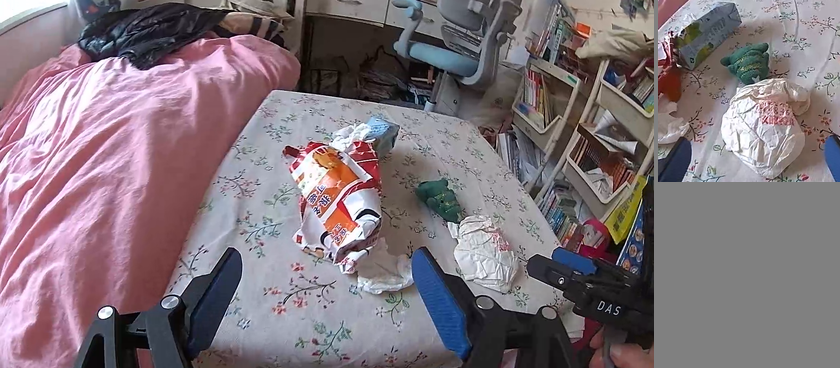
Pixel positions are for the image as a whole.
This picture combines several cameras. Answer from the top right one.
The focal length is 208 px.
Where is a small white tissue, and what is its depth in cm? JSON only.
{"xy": [664, 126], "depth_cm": 22.4}
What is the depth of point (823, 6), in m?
0.34
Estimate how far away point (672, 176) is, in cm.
8.3
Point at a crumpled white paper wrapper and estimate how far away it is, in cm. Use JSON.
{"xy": [764, 126], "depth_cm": 17.1}
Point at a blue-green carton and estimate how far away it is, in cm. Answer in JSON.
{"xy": [707, 36], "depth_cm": 30.5}
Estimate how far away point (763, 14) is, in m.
0.37
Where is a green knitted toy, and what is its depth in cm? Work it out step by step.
Pixel: (748, 62)
Edge pixels: (729, 71), (769, 57)
Size in the image = sqrt((769 - 729)**2 + (71 - 57)**2) = 42 px
Actual size ~ 5.1 cm
Depth = focal length * actual size / size in the image = 208 * 5.1 / 42 = 25.3 cm
